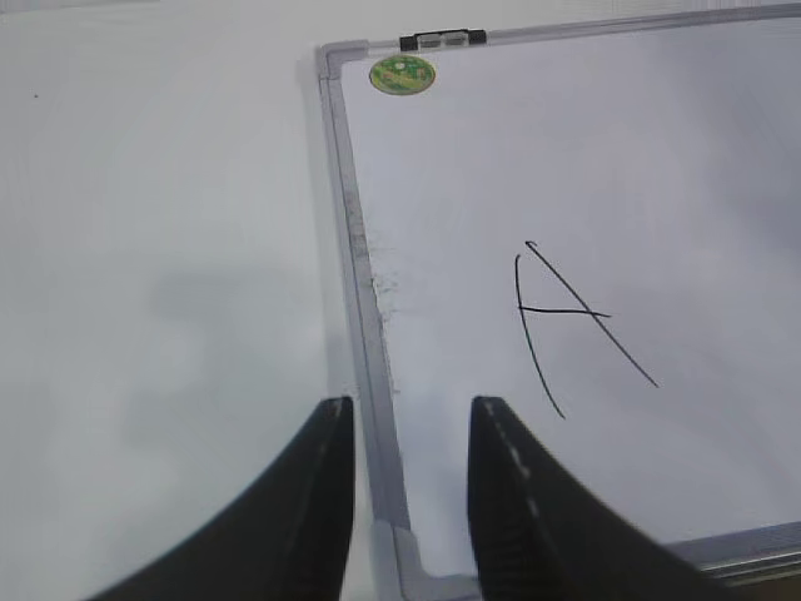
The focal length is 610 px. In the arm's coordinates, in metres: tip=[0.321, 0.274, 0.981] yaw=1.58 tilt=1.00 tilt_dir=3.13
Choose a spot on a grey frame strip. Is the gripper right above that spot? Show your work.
Grey frame strip: at (769, 551)
Where the gripper would land: below the image
Offset right in the image ≈ 0.172 m
Offset up in the image ≈ 0.027 m
Image right, in the arm's axes = (cos(yaw), sin(yaw)) = (cos(1.58), sin(1.58)) = (-0.009, 1.000)
Image up, in the arm's axes = (-sin(yaw), cos(yaw)) = (-1.000, -0.009)
Move = offset right · image right + offset up · image up = 0.172 · (-0.009, 1.000) + 0.027 · (-1.000, -0.009) = (-0.029, 0.172) m
New position = tip + move = (0.321, 0.274) + (-0.029, 0.172) = (0.292, 0.446) m
Length of the move = √((-0.029)² + 0.172²) = 0.174 m
Lined up (within 0.02 m)? 0.174 ≥ 0.02, so no
